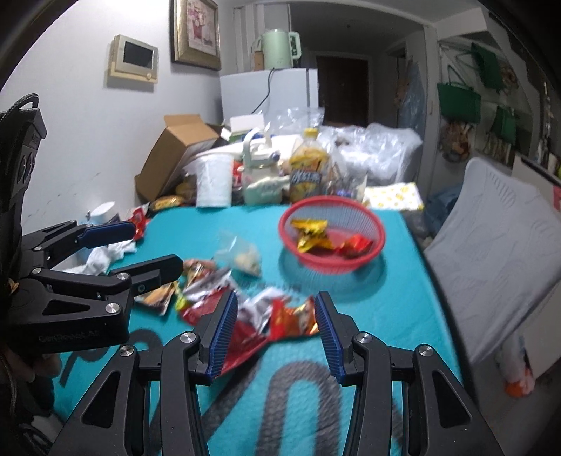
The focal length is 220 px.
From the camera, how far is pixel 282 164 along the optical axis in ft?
1.650

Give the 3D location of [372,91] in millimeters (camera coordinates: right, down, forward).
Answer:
(1641, -2539, 2776)

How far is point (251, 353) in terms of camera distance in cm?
21.9

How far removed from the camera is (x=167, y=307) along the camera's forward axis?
0.966 feet

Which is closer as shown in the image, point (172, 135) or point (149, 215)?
point (172, 135)

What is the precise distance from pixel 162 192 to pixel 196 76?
70.2cm

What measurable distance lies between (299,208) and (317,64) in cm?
386.0

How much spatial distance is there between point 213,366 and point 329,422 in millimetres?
184

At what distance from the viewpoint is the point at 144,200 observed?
61.1cm

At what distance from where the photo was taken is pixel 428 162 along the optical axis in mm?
1528

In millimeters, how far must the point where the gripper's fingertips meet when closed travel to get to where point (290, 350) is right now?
148

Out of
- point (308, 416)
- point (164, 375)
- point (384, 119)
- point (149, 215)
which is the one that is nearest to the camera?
point (164, 375)

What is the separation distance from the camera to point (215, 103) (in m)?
1.050

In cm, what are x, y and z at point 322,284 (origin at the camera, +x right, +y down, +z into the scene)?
(7.2, 6.9, 32.7)

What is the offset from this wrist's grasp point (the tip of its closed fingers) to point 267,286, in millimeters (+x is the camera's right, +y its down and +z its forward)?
(-15, 36, 200)

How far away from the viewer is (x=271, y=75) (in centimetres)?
85.0

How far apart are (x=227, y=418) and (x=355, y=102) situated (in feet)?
13.507

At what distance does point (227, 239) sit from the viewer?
327 millimetres

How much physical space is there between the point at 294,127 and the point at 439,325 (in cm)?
71.2

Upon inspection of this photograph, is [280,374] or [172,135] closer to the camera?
[280,374]

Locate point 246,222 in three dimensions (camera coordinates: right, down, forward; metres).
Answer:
(-0.063, -0.038, 0.462)

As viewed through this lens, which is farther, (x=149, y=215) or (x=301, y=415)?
(x=149, y=215)

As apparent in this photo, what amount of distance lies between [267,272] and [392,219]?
1.002 feet

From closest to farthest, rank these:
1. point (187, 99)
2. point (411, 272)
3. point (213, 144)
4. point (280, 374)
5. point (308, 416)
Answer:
point (308, 416)
point (280, 374)
point (411, 272)
point (213, 144)
point (187, 99)

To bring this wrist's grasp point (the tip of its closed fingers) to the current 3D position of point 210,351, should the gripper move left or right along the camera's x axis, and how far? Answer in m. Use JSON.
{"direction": "left", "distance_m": 0.027}

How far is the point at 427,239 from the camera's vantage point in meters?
1.495

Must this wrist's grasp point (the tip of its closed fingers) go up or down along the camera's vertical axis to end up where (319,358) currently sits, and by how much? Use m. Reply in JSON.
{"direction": "down", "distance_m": 0.105}
